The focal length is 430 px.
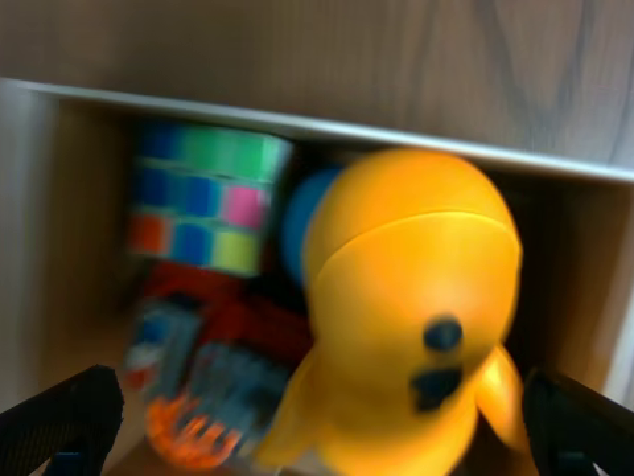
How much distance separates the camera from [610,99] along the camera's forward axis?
0.614 ft

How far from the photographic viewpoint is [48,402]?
75 mm

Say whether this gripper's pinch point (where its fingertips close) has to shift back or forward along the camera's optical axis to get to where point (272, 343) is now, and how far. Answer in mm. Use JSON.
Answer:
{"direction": "forward", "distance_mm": 73}

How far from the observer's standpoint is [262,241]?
17.2 centimetres

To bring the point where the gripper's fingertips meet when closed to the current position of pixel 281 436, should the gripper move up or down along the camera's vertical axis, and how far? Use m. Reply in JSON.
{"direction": "down", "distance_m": 0.027}

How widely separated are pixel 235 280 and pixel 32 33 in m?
0.194

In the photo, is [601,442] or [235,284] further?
[235,284]

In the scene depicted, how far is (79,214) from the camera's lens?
18.1 cm

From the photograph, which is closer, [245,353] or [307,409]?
[307,409]

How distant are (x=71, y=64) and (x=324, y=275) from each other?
22.0 cm

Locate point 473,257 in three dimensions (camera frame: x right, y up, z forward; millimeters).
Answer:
(36, -4, 100)

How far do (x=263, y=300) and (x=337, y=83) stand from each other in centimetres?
11.1

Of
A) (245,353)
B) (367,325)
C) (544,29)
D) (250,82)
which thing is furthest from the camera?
(250,82)

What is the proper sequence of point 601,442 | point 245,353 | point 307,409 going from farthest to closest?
point 245,353 → point 307,409 → point 601,442

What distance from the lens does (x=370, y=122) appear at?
0.210m

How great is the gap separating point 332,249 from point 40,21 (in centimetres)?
24.3

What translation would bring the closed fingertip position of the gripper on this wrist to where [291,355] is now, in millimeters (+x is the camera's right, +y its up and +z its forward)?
(-9, -11, 71)

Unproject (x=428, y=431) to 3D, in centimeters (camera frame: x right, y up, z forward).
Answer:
(3.0, -5.2, 11.5)

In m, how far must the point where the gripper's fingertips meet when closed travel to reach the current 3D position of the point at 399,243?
0.038

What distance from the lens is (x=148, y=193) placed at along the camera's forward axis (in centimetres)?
17.3

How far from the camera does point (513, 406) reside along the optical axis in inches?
4.61

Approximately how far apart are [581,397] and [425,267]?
39mm

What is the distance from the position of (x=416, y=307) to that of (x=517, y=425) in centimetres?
5.2

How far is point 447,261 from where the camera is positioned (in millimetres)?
99

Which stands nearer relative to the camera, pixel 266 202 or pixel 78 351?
pixel 266 202

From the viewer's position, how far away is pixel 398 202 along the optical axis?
0.102 meters

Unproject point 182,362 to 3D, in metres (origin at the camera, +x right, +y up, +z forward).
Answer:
(-0.053, -0.049, 0.168)
